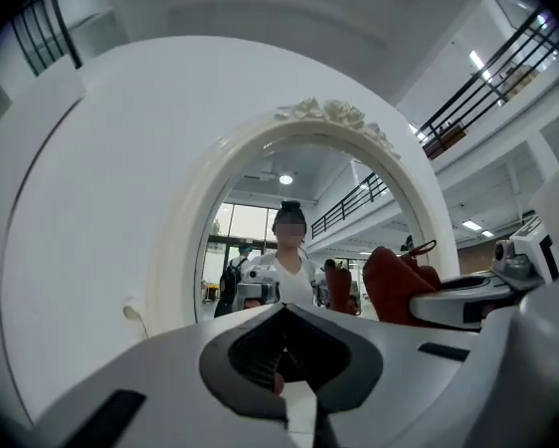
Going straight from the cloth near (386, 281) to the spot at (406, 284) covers 0.8 inches.
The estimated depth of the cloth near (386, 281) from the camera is 5.3 inches.
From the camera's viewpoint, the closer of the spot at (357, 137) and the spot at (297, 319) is the spot at (297, 319).
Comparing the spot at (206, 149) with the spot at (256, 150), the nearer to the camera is the spot at (206, 149).
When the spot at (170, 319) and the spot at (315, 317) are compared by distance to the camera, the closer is the spot at (315, 317).
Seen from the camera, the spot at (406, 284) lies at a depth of 4.6 inches.
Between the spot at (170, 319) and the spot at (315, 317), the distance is 5.9 inches.
